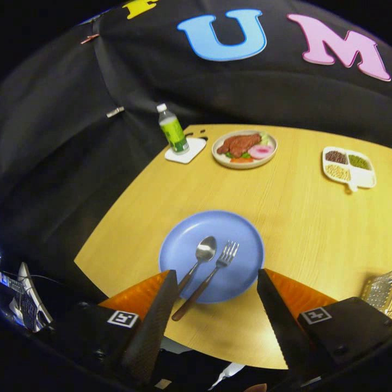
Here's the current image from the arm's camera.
The z-distance from the camera to the blue plate near [180, 247] is 358 millimeters.
Straight-line distance, the surface at [333, 251] to the blue plate near [180, 247]: 308 millimeters.
The surface at [271, 287] has a depth from the camera of 102 millimeters.
The surface at [297, 263] appears at a camera distance of 259 millimeters.
The surface at [319, 208] lies at roughly 316 millimeters from the camera.
The scene depth at the surface at [241, 132] is 594 millimeters.
Looking through the camera, the surface at [355, 164] is about 338 millimeters away.
The depth of the surface at [152, 181] is 587 millimeters.
